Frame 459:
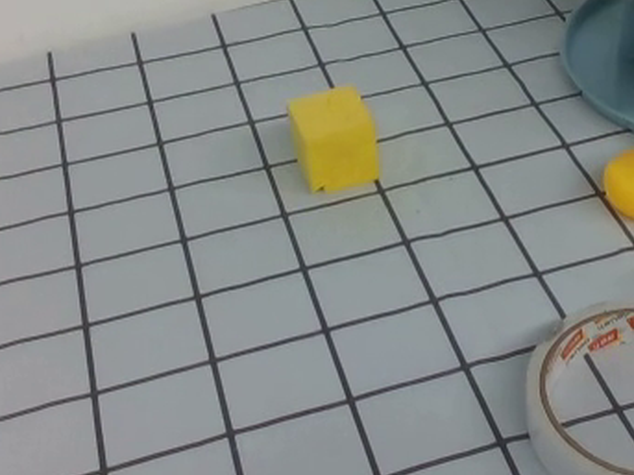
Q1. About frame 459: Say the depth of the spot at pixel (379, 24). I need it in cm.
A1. 66.2 centimeters

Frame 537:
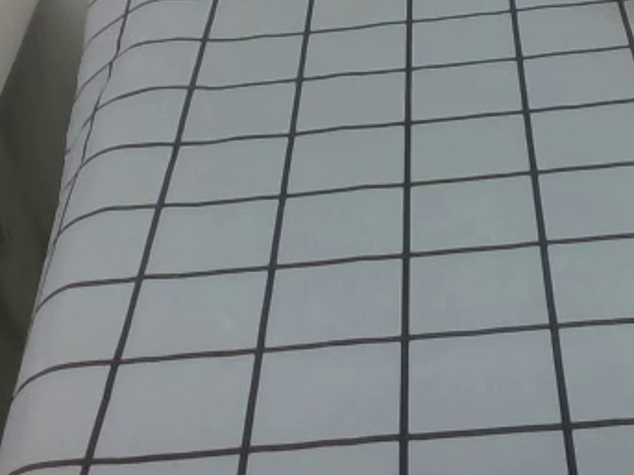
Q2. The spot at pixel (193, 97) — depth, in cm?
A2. 49.2 centimeters

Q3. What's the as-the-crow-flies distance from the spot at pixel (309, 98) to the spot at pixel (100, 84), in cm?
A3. 10.7 centimeters

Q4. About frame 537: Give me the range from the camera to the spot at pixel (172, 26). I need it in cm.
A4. 54.3 centimeters

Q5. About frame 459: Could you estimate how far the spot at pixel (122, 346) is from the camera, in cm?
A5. 48.2 centimeters

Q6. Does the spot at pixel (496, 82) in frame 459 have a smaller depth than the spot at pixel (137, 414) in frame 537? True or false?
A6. false

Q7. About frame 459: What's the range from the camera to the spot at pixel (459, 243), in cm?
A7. 50.8 centimeters

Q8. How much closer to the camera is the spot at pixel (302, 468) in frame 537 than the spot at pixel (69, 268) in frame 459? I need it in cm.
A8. 19.6 centimeters

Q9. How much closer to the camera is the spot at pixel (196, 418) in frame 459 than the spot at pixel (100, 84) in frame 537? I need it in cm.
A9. 7.7 centimeters

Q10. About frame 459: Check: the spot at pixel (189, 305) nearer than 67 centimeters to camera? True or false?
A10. true

